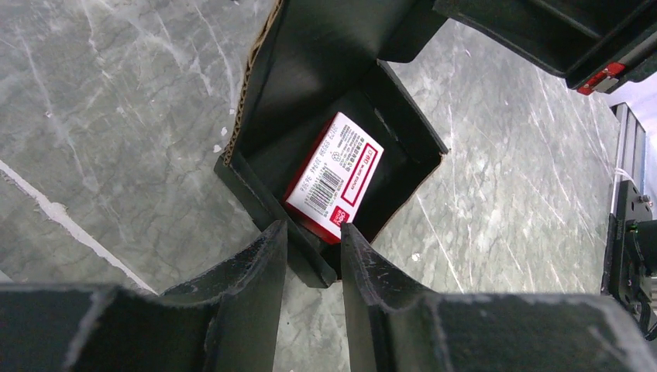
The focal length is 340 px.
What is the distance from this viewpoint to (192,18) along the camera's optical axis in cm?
18.7

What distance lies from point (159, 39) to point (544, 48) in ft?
0.66

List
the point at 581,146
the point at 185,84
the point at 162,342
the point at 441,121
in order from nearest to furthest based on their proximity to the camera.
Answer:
1. the point at 162,342
2. the point at 185,84
3. the point at 441,121
4. the point at 581,146

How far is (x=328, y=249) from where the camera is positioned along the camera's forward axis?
186mm

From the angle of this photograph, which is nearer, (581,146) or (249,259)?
(249,259)

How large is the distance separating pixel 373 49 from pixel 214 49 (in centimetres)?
9.0

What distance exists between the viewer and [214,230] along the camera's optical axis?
0.537 feet

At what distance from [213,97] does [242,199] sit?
0.198ft

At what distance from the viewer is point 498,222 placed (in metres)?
0.29

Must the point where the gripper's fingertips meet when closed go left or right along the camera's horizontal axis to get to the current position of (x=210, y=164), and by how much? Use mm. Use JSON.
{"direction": "left", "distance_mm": 54}

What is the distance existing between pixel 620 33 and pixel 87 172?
9.69 inches

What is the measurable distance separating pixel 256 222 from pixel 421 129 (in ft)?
0.41

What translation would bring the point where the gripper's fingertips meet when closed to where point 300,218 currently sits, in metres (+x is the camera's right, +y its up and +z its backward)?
(-0.008, 0.002, -0.025)

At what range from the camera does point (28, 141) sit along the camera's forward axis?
0.13 m

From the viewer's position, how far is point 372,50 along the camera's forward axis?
189mm

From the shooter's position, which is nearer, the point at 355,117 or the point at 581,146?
the point at 355,117

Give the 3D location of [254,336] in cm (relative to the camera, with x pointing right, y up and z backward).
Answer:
(-1.8, -3.7, -8.3)

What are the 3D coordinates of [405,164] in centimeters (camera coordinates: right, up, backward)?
(5.5, 1.6, -23.6)

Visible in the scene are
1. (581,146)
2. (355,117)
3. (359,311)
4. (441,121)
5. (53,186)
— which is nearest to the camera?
(359,311)

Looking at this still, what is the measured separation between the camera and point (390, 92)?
8.61 inches

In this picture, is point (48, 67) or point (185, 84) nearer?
point (48, 67)

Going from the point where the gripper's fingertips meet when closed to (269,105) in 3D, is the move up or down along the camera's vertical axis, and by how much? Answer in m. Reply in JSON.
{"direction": "up", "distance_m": 0.052}

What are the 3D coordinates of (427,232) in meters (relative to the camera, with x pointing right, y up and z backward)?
(0.071, -0.031, -0.239)

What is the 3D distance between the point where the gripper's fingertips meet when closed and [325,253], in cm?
4.0

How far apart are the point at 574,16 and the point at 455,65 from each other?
0.17 meters

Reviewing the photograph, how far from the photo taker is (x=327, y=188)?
0.18 m

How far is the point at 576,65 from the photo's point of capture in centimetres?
16.8
